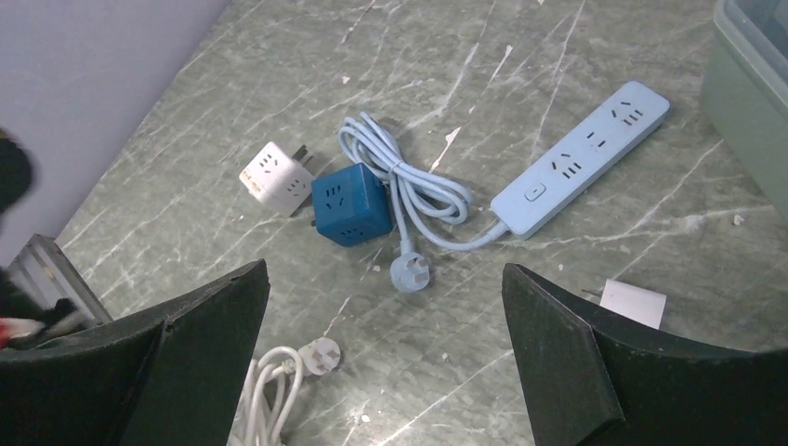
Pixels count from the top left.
(1) Quick one: lateral offset from the jaws to the blue casing at (348,192)? Tell me briefly.
Solution: Should be 1.8 inches to the left.
(2) How far does the pale blue power strip at (627,116) lie from the point of view of this shot? Tell me briefly.
Solution: Depth: 13.9 inches.
(3) What's the approach-axis offset to the blue casing at (348,192) from the fingertips? Tell me briefly.
Solution: 7.5 inches along the approach axis.
(4) To center the gripper on the pale blue power strip at (627,116), go left or right? Tell me briefly.
Solution: From what I can see, right.
